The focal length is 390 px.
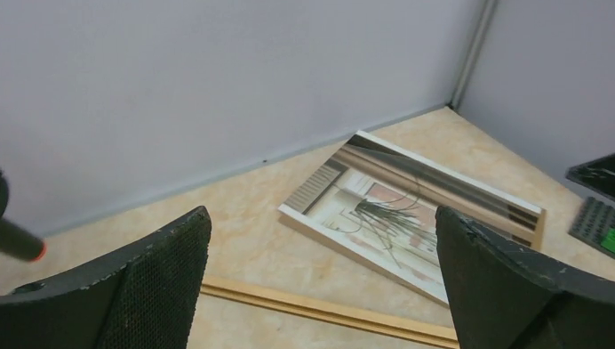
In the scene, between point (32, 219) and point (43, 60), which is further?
point (32, 219)

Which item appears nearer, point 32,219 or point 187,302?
point 187,302

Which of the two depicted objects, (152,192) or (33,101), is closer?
(33,101)

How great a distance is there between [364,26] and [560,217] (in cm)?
51.2

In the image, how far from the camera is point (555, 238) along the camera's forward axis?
65.7 centimetres

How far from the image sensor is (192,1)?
529 millimetres

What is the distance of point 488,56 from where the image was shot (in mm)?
890

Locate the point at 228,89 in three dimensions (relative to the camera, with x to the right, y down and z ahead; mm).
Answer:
(-131, -142, 645)

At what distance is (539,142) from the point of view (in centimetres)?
84.3

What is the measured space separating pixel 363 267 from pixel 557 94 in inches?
22.42

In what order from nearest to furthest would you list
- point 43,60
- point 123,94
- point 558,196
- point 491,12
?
point 43,60
point 123,94
point 558,196
point 491,12

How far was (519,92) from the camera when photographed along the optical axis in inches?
33.40

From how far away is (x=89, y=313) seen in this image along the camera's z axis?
0.237ft

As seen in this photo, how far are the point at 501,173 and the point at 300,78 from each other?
458 mm

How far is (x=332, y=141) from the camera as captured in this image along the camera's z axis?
2.746 feet

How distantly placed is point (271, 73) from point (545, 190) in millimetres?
585

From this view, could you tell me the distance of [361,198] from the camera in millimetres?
695

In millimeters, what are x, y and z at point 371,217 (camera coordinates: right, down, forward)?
(111, 75, 665)

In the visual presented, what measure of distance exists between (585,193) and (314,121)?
57.1cm

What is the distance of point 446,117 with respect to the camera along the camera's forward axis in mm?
926

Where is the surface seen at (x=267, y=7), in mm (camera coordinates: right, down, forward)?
(-61, -258, 590)

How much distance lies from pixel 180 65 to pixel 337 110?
345 millimetres

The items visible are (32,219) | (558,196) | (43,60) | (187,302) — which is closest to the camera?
(187,302)
